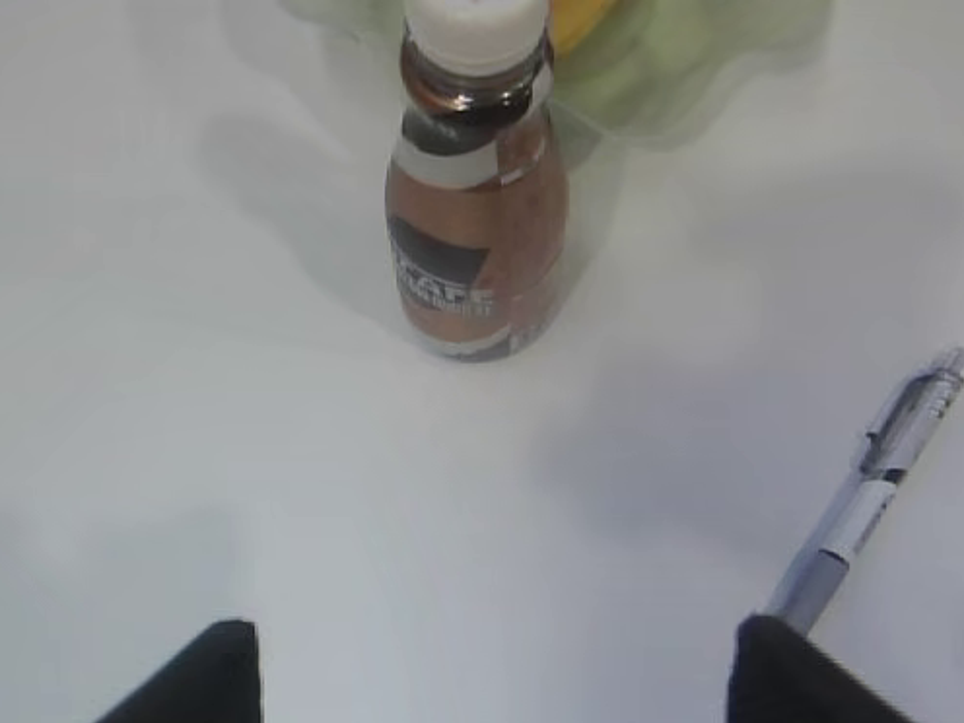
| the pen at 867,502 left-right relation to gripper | Right |
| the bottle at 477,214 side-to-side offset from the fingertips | 0.003 m left |
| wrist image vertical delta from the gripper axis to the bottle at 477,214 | 0.035 m up |
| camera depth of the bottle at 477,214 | 0.265 m |
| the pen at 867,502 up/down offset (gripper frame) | 0.068 m down |
